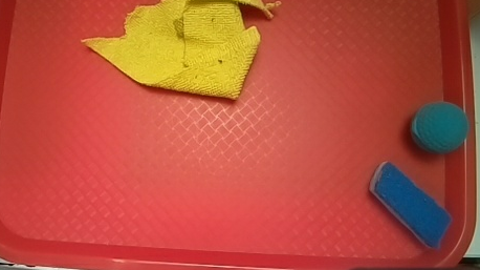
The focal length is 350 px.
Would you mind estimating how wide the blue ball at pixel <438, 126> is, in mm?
42 mm

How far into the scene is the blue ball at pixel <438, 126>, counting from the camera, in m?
0.250 m

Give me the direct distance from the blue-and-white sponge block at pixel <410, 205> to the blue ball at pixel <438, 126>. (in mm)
63 mm

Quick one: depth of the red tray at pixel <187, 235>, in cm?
27.7 cm

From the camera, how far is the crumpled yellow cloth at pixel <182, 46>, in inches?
11.2 in

